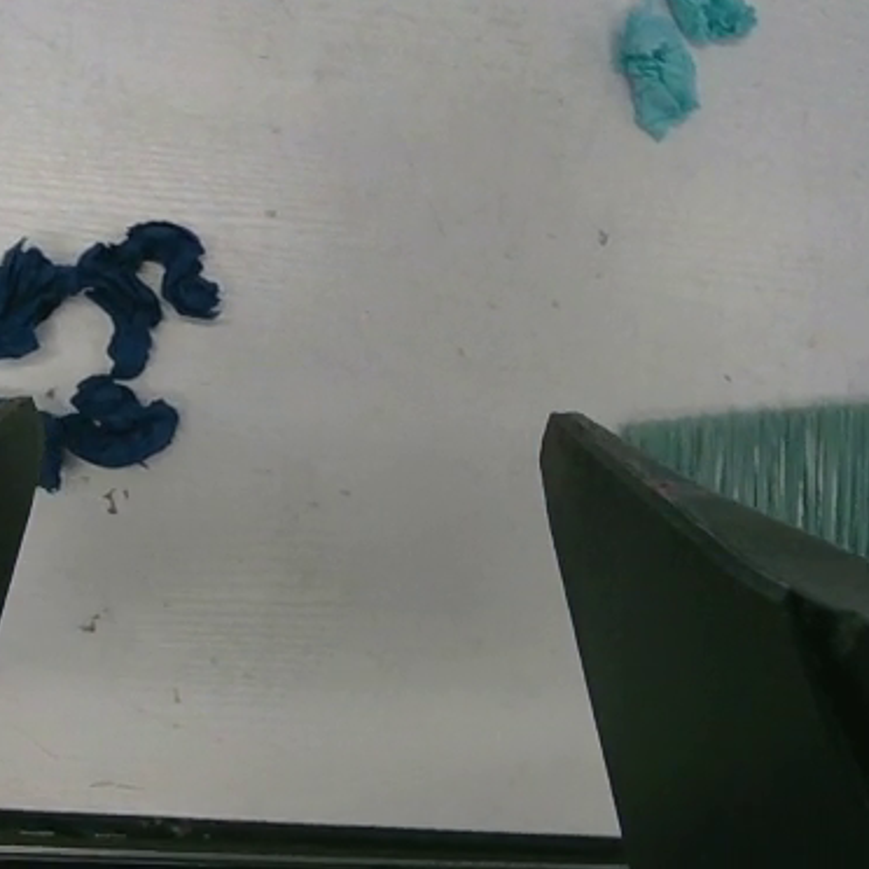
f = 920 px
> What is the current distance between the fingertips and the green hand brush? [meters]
0.28
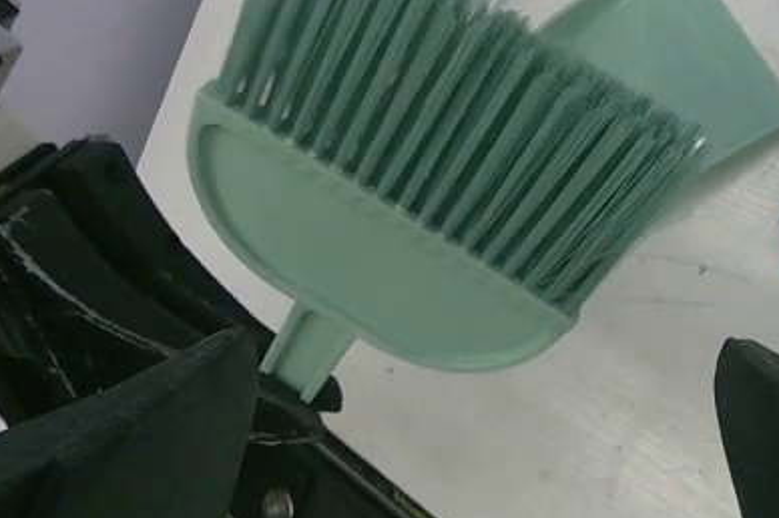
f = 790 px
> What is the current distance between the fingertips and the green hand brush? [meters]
0.07
